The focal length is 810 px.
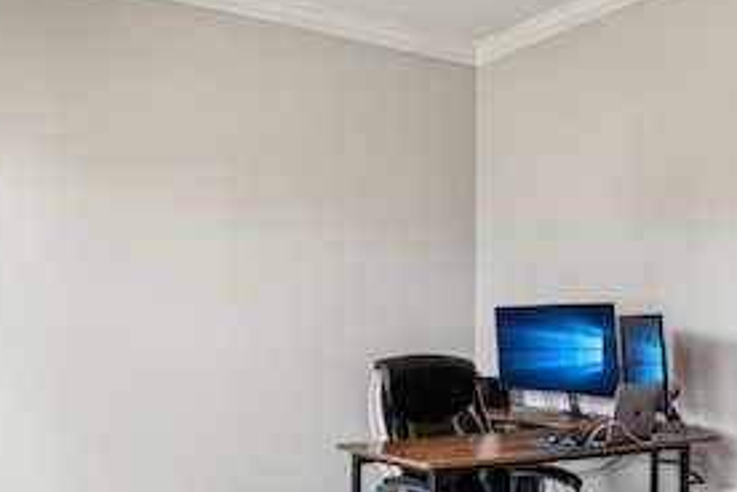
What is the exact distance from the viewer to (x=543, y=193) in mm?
4535

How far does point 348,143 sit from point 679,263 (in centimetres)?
165

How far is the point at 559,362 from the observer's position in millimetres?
3800

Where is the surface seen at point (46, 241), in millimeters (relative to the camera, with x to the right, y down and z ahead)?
(-1357, -21, 3247)

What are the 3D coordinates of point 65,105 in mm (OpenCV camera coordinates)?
(-1299, -599, 3364)

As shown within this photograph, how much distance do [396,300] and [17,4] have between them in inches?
92.9

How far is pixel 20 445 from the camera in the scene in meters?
3.09

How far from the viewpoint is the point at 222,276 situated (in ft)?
12.4

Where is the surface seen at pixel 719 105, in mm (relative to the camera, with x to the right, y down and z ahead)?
(1433, -561, 3852)

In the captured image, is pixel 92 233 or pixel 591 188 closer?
pixel 92 233

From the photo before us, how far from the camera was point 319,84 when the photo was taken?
4259 mm

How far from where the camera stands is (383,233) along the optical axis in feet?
14.5

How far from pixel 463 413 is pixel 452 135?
2032mm

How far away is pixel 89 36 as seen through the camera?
3481 mm

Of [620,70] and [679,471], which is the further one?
[620,70]

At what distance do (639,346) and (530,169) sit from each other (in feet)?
4.37

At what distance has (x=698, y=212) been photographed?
12.7 ft

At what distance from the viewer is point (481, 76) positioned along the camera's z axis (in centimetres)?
494

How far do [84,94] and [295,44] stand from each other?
1.18m

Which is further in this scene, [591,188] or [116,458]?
[591,188]

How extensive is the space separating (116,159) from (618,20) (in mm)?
2470
